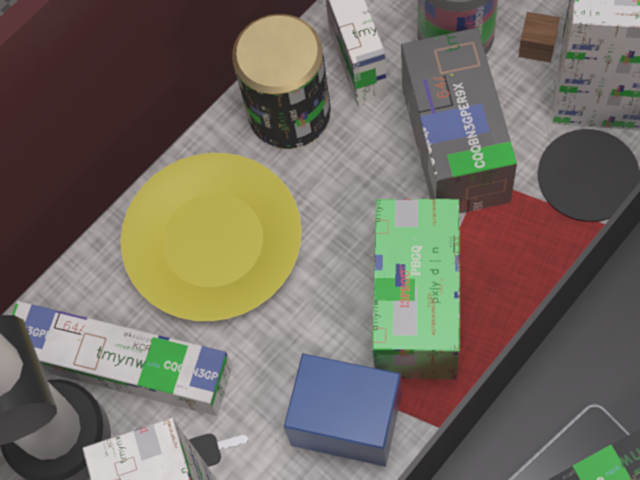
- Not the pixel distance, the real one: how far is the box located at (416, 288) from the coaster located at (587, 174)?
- ~21.0 centimeters
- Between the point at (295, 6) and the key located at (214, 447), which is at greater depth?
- the point at (295, 6)
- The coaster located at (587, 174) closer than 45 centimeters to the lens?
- nope
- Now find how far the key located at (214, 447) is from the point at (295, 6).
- ~54.1 centimeters
